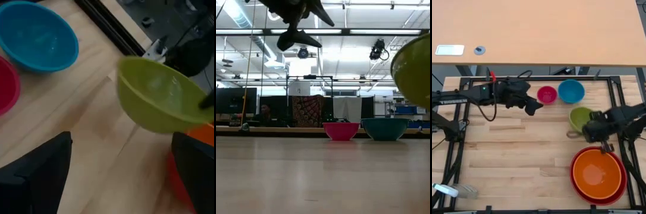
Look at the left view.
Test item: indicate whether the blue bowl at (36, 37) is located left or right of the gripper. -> Left.
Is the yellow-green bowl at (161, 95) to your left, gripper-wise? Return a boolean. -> False
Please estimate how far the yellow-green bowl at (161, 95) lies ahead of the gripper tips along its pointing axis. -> 26.8 centimeters.
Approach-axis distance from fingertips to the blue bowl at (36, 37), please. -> 31.6 centimeters.
